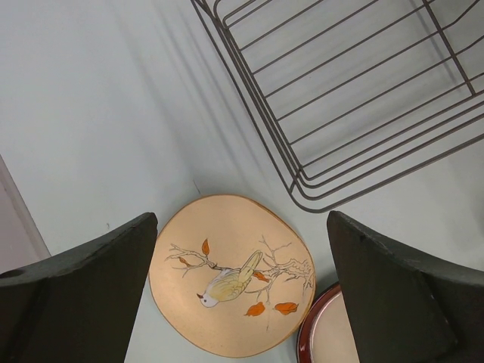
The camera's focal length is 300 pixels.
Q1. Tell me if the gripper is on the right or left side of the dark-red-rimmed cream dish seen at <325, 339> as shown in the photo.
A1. Left

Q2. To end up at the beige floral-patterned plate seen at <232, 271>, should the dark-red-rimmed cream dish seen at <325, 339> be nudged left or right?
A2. Left

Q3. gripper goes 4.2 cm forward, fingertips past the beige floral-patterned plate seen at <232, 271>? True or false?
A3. False

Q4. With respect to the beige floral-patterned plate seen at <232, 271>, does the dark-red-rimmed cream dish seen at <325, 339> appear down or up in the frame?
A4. Down

